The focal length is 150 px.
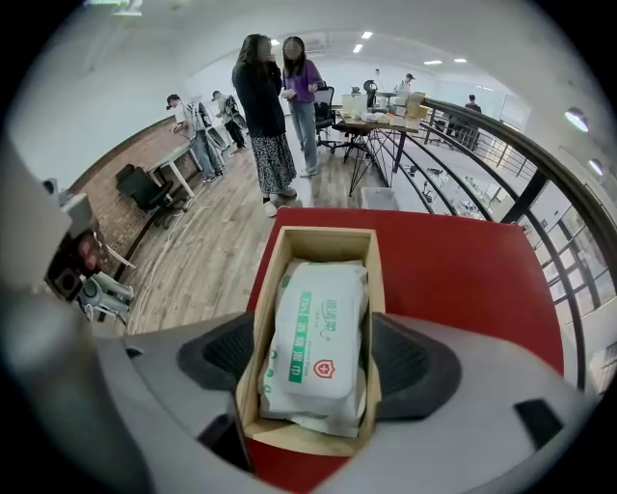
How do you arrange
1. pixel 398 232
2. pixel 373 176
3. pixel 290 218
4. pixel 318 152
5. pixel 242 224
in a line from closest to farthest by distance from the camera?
pixel 398 232, pixel 290 218, pixel 242 224, pixel 373 176, pixel 318 152

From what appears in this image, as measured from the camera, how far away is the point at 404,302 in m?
0.189

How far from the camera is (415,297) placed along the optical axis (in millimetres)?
190

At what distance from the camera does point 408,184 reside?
1.352 meters

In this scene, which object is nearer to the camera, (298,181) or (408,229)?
(408,229)

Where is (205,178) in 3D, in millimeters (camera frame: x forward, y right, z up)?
(2308, -1973, 1238)

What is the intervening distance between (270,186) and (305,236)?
1.336 meters

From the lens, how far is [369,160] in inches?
81.12

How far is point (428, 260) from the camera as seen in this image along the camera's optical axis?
0.221 meters

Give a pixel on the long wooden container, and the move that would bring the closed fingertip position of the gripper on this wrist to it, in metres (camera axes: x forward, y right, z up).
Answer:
[323, 238], offset (0.080, 0.027, 0.058)

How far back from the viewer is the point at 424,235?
252 mm

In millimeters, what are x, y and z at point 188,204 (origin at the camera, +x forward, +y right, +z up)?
(1917, -1950, 622)

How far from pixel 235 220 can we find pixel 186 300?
0.950 m

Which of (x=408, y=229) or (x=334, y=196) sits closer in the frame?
(x=408, y=229)

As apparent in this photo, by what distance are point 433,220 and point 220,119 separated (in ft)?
14.808

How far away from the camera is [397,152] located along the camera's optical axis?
1.378 meters

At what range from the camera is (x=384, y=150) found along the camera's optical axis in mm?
1954

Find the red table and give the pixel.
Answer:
(463, 281)

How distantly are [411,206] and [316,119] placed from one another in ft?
7.183
